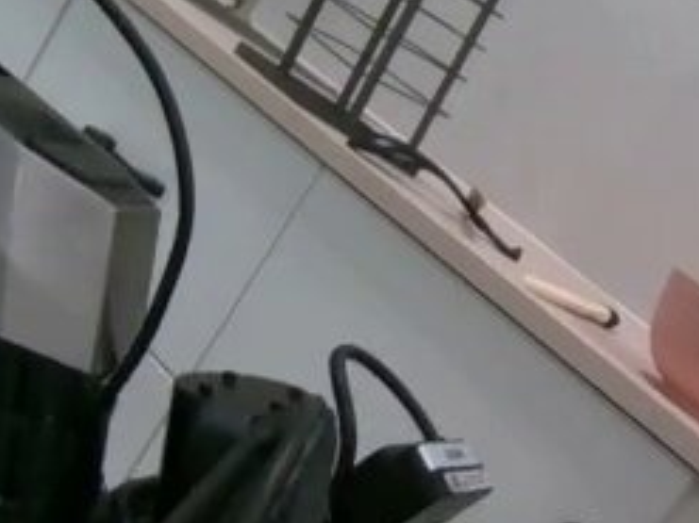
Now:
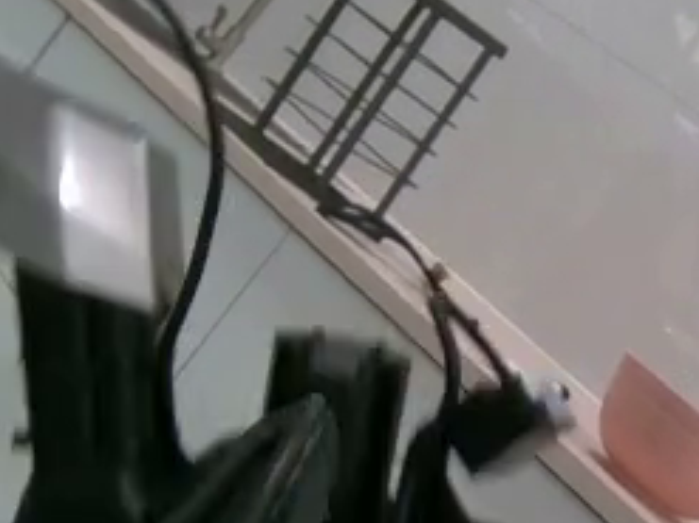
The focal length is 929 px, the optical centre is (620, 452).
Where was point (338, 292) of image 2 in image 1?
[376, 227]
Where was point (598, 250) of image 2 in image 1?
[641, 173]
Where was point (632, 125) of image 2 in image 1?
[669, 39]
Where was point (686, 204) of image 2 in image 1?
out of view
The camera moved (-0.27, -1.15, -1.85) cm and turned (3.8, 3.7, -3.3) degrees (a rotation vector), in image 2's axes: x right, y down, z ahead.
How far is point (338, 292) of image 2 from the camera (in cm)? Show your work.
In image 1: (376, 227)
Lens distortion: small
With the camera's turn undone = (376, 227) rotated by (-3.8, -3.7, 3.3) degrees = (326, 272)
Parallax in y = 272 - 292 = -20 px
Pixels from centre = 272 - 452 = -180 px
Depth = (focal length * move down - pixels from centre * move ahead) / parallax = (929 * (-1.15) - (-180) * (-1.85)) / (-20) = (-1068.35 - 333) / (-20) = -1401.35 / (-20) = 70.1 cm
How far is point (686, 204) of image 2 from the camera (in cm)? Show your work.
In image 1: out of view, so can't triangulate
Depth by eye ~ 124.7 cm
